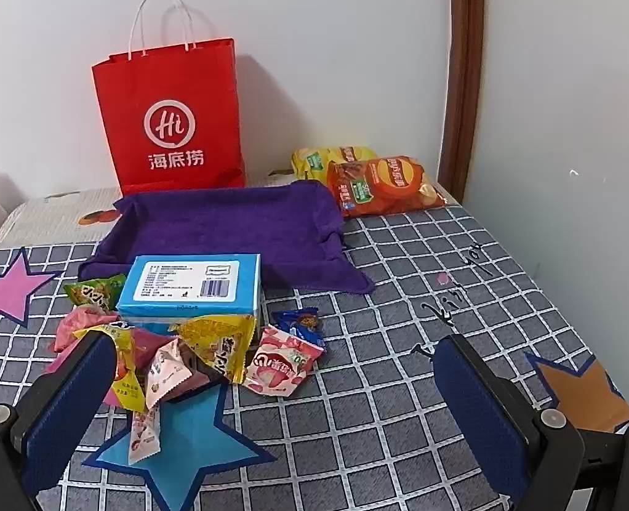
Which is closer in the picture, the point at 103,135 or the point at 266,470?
the point at 266,470

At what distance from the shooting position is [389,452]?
308mm

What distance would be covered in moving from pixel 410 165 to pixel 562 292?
1.189ft

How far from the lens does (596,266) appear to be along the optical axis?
48.5cm

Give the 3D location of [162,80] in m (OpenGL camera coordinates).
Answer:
(-0.227, 0.264, -0.500)

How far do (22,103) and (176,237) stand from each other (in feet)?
1.484

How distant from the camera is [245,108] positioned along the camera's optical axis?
681mm

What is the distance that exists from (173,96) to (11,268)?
1.282 ft

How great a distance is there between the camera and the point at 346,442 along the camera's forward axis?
31.7 cm

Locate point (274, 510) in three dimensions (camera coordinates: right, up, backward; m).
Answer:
(-0.027, -0.212, -0.263)

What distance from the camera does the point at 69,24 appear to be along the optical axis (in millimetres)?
489

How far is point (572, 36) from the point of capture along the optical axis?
41.5 cm

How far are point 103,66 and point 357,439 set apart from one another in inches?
23.59

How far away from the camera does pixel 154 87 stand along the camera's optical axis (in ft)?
1.652

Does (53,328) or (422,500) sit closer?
(422,500)

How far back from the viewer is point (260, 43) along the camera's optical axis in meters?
0.612

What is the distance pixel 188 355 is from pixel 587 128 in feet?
2.074

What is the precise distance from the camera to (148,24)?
53.8cm

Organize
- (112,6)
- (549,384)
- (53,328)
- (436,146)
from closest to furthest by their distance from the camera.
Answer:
1. (549,384)
2. (53,328)
3. (112,6)
4. (436,146)

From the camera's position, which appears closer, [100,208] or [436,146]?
[100,208]

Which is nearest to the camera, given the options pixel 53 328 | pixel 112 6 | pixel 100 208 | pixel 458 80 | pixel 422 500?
pixel 422 500

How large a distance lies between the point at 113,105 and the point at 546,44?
726 mm

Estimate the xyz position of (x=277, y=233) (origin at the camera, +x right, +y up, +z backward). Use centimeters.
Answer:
(-5.6, 3.3, -57.0)
